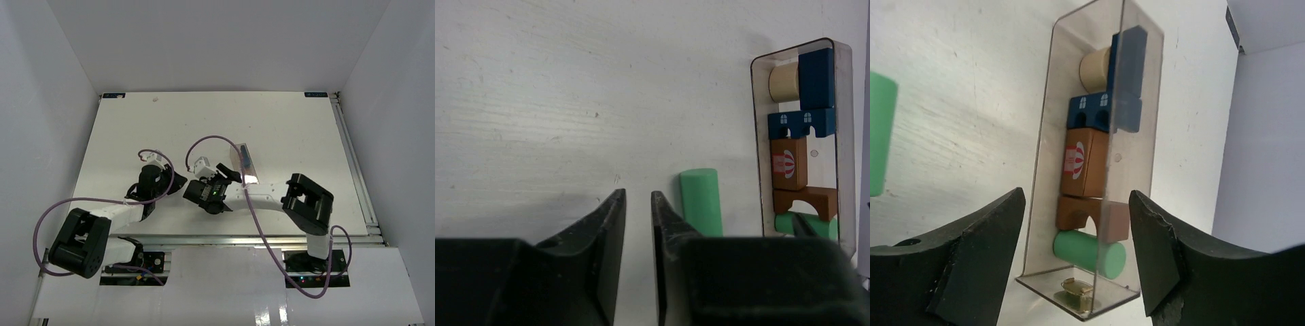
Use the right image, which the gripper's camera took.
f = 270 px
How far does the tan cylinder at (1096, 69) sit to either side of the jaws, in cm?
right by 1.4 centimeters
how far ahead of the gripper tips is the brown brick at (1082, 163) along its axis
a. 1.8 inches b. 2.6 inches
b.
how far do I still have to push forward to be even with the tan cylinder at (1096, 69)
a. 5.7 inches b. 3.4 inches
a.
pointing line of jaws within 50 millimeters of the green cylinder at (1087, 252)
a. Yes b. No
b.
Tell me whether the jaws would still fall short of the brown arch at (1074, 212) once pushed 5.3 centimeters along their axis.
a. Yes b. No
b.
